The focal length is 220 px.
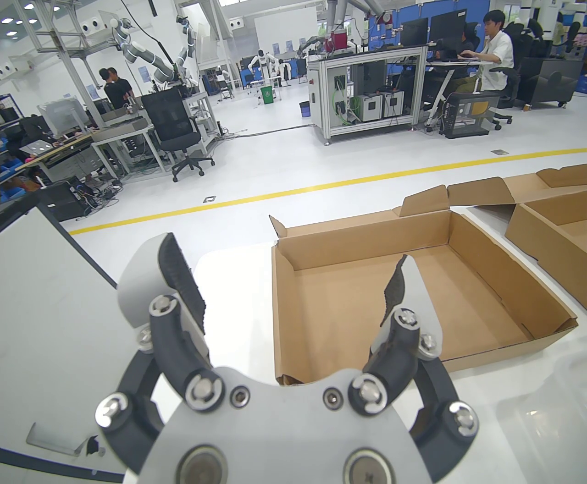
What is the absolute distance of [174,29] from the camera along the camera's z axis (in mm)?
3826

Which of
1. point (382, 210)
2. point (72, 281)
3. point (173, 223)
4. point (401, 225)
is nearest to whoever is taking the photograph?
point (401, 225)

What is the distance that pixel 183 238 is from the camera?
74.51 inches

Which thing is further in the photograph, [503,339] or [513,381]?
[503,339]

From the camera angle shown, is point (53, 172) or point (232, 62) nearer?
point (53, 172)

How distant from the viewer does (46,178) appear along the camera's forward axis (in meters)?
2.622

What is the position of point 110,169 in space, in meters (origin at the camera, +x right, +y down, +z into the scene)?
(-2.679, -1.148, 3.233)

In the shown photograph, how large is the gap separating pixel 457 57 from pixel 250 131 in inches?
121.13

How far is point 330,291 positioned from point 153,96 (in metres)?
3.357

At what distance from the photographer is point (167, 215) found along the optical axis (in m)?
2.237

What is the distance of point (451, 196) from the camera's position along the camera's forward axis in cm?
52.2

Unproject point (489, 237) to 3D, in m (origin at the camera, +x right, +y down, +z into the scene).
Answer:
(0.295, -0.010, 0.302)

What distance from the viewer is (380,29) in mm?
2819

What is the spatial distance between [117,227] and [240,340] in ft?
8.553

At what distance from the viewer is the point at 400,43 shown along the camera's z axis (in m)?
2.738

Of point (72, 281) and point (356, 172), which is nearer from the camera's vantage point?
point (72, 281)

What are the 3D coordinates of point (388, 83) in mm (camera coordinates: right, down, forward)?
(1564, -2451, 3208)

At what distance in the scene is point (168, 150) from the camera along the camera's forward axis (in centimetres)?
269.1

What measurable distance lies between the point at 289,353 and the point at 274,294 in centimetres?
7.6

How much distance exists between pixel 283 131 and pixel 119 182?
105.94 inches

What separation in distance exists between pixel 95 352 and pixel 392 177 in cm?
230.3

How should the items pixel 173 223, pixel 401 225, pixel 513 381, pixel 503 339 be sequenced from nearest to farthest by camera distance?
pixel 513 381
pixel 503 339
pixel 401 225
pixel 173 223

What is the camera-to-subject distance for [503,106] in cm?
292.1
